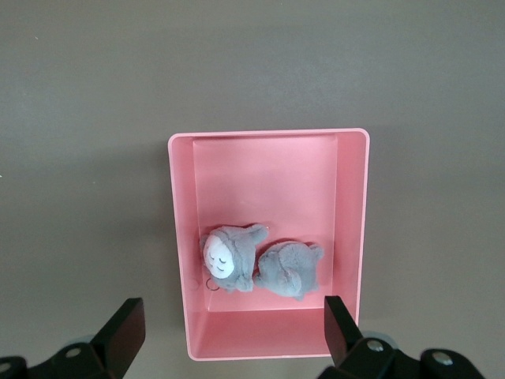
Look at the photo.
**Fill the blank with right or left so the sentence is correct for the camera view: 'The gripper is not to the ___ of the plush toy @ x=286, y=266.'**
right

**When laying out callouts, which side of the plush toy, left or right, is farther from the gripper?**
right

